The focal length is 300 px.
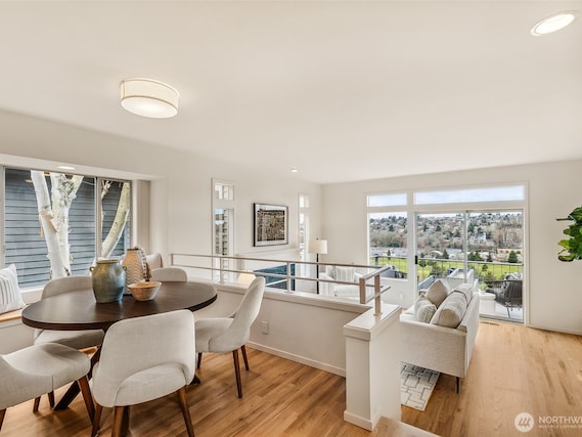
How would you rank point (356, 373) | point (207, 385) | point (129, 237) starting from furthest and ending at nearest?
point (129, 237) > point (207, 385) > point (356, 373)

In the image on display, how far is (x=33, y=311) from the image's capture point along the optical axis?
69.9 inches

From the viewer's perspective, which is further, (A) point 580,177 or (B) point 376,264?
(B) point 376,264

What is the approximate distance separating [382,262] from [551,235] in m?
2.83

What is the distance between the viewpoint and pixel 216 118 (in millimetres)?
2857

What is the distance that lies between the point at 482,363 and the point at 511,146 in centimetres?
273

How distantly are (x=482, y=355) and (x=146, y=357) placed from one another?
4.10 meters

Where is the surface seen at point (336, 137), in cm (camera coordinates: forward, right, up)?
(352, 53, 96)

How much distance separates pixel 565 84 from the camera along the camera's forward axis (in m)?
2.24

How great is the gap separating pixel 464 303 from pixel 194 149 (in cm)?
383

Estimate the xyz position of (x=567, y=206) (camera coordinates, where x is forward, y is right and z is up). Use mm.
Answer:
(4759, 4298, 192)

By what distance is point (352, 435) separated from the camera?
189 centimetres

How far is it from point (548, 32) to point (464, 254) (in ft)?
15.3

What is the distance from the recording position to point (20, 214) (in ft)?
10.4

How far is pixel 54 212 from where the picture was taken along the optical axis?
340 cm

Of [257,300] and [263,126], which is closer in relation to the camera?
[257,300]

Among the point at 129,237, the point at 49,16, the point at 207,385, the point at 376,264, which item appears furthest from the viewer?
the point at 376,264

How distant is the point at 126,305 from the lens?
6.40 ft

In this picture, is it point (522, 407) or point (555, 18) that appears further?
point (522, 407)

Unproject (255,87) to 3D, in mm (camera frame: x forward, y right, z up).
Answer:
(2234, -276, 995)

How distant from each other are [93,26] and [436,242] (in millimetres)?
6008

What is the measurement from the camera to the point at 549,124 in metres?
3.09

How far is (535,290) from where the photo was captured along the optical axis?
4.97 meters
